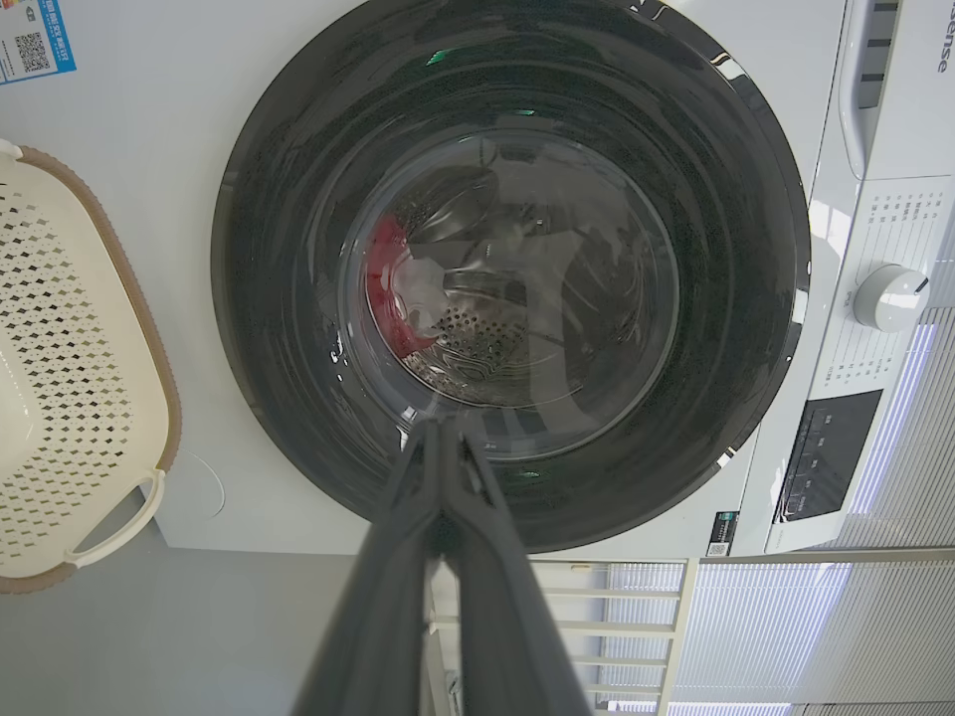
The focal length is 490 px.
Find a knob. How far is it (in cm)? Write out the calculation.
Pixel: (888, 295)
Edges: (879, 330), (901, 266)
Size in the image = sqrt((901 - 879)**2 + (330 - 266)**2) = 68 px
Physical size ~ 4.9 cm
Distance from the camera = focal length * physical size / size in the image = 490 * 4.9 / 68 = 35.3 cm
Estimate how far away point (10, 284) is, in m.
0.399
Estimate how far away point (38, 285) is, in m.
0.400
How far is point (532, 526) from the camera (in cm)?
44.5
